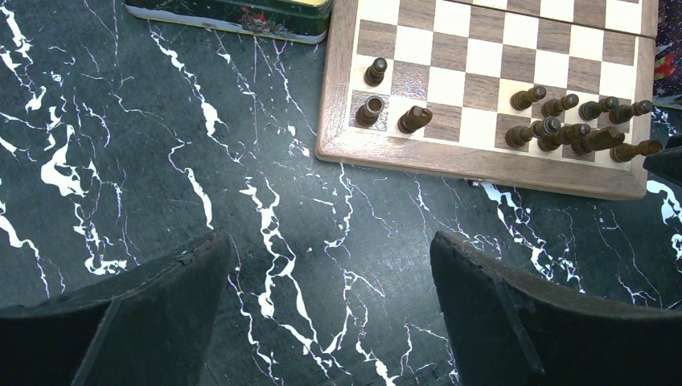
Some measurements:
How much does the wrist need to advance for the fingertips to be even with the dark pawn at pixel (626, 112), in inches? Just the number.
6.0
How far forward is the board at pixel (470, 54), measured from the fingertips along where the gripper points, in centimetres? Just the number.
19.3
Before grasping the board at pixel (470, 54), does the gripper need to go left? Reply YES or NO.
NO.
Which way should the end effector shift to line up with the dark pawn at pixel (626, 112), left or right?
right
